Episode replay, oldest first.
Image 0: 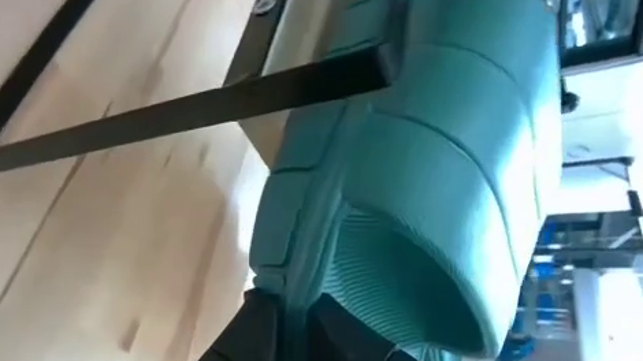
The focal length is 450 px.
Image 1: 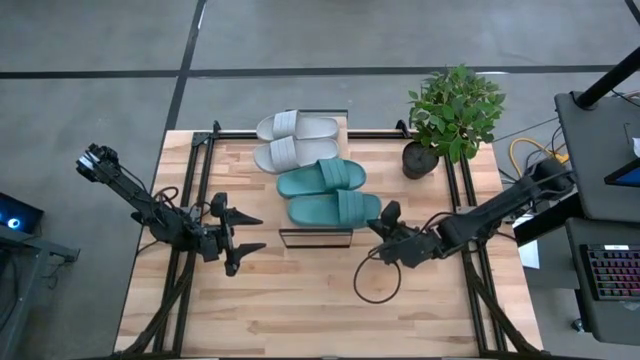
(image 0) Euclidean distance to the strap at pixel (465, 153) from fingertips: 0.06 m
